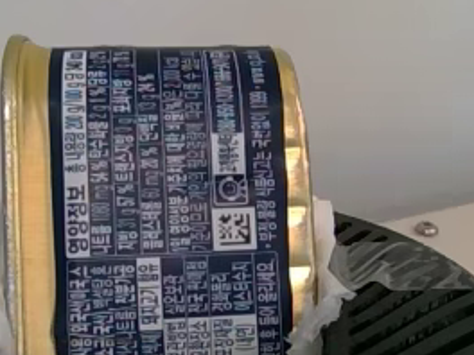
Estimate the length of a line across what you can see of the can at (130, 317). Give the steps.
Physical span ~ 4.1 cm
Edges: (12, 320), (301, 313)
Span in the image = sqrt((301 - 12)**2 + (320 - 313)**2) = 289 px
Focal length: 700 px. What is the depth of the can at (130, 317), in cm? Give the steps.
Distance from the camera = focal length * physical span / span in the image = 700 * 4.1 / 289 = 9.9 cm
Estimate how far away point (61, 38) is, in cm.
32.8
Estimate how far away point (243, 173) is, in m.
0.102
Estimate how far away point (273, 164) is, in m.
0.102
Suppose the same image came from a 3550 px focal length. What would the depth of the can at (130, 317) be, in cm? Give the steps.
Distance from the camera = focal length * physical span / span in the image = 3550 * 4.1 / 289 = 50.4 cm
